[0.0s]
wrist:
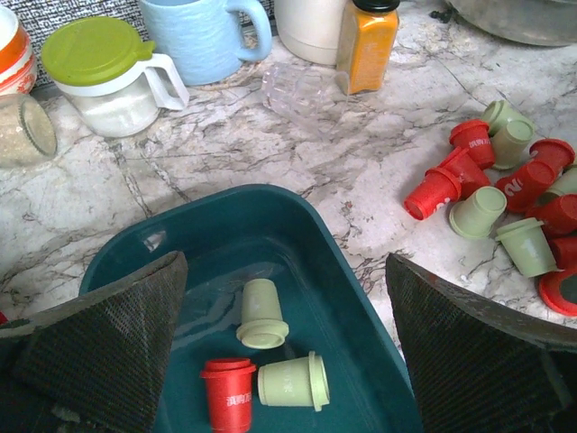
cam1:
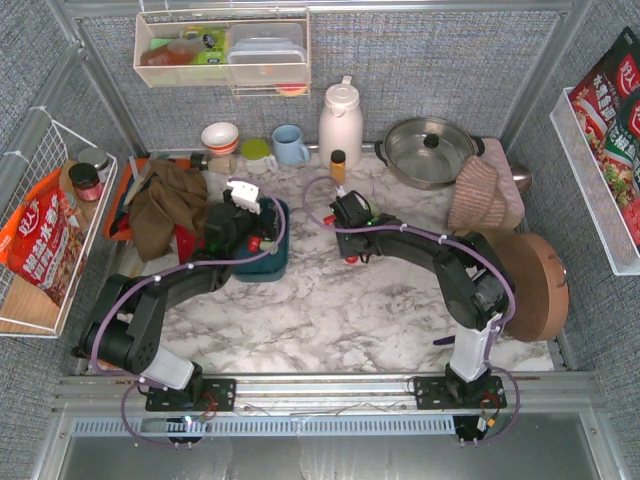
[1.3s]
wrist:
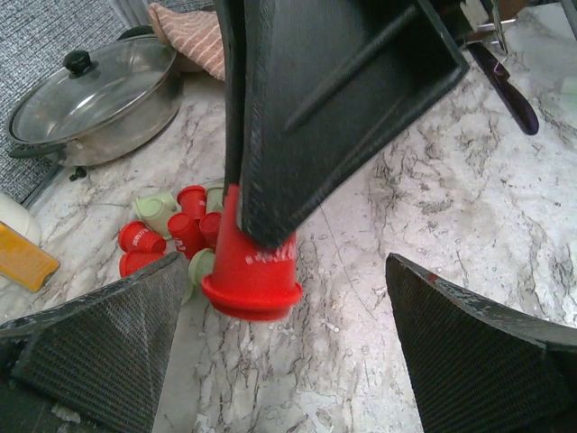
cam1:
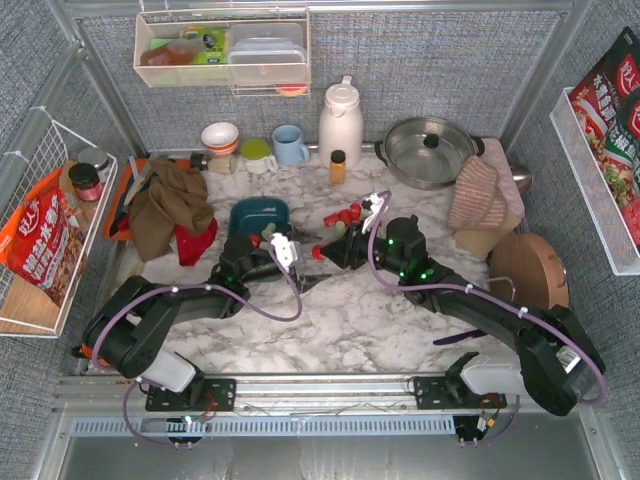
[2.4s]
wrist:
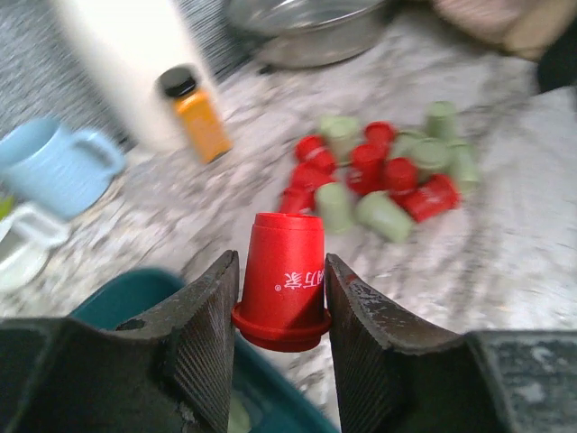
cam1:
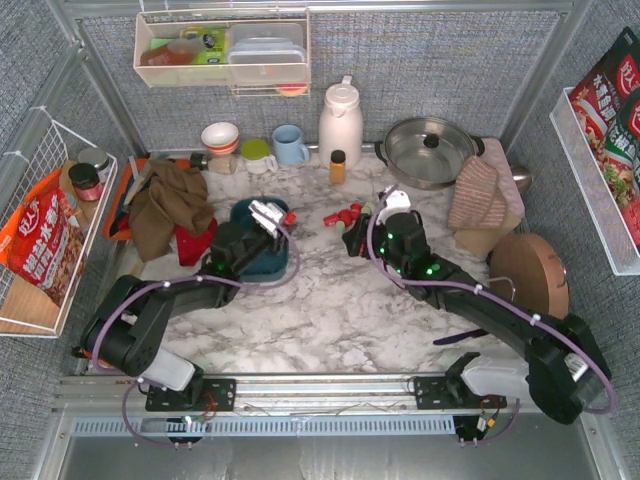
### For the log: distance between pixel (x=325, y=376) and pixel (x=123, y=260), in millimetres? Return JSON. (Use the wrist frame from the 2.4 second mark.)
{"value_mm": 242}

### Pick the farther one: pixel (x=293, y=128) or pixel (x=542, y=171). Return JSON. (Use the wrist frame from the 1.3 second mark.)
{"value": "pixel (x=542, y=171)"}

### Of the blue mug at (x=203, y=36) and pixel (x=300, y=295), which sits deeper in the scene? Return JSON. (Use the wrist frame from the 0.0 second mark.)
{"value": "blue mug at (x=203, y=36)"}

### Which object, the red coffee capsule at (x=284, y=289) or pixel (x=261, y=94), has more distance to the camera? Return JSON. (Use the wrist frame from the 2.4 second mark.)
{"value": "pixel (x=261, y=94)"}

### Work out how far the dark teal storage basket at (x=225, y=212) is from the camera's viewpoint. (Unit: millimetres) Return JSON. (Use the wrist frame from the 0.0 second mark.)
{"value_mm": 264}

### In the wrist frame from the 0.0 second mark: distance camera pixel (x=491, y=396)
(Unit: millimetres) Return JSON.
{"value_mm": 70}

